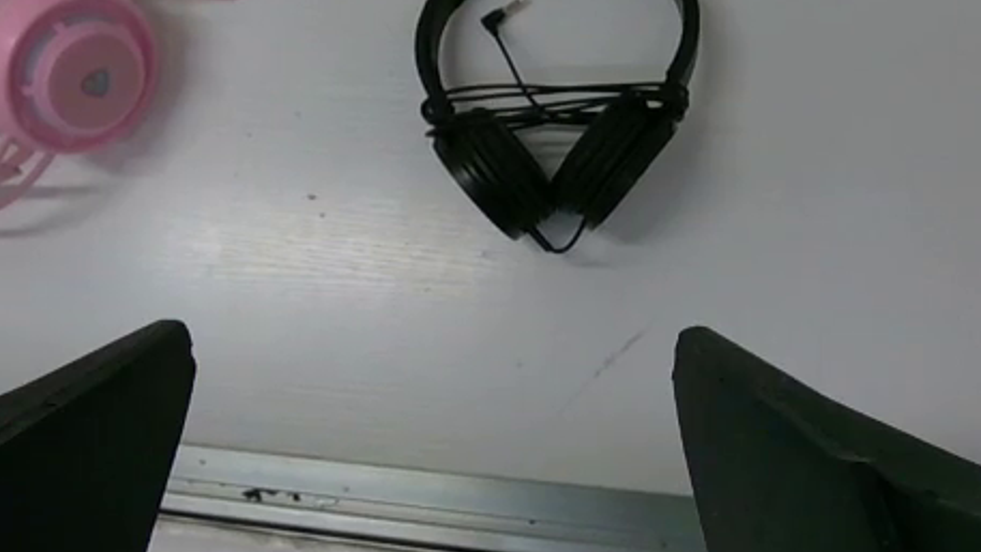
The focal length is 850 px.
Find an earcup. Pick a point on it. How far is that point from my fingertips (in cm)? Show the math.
Where the fingertips would meet: pixel (428, 343), depth ≈ 14.9 cm
Earcup: pixel (488, 160), depth ≈ 40.9 cm
Ahead = object depth − fingertip depth = 40.9 − 14.9 = 26.0 cm
Right of the fingertips ≈ 1.9 cm
Down from the fingertips ≈ -5.5 cm
Straight-line distance = √(ahead² + right² + down²) = √(26.0² + 1.9² + (-5.5)²) = 26.6 cm
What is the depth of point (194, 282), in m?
0.496
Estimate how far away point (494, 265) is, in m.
0.462
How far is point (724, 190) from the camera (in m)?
0.443
